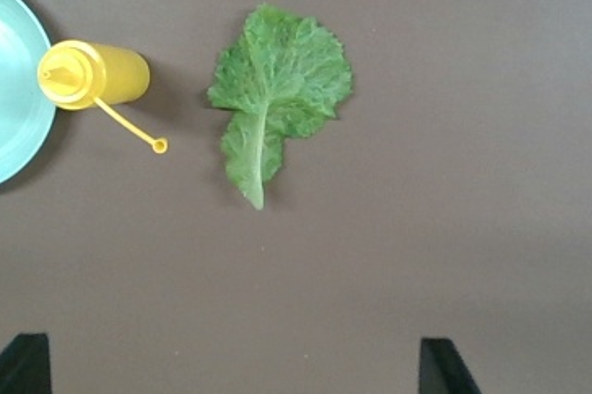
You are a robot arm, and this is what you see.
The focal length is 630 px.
Of the lettuce leaf or the yellow squeeze bottle at (80,75), which one would someone be wrong to call the one on the right in this photo?
the yellow squeeze bottle
In image pixel coordinates, with x growing rightward, does the yellow squeeze bottle at (80,75) have a larger x value than the lettuce leaf?
no
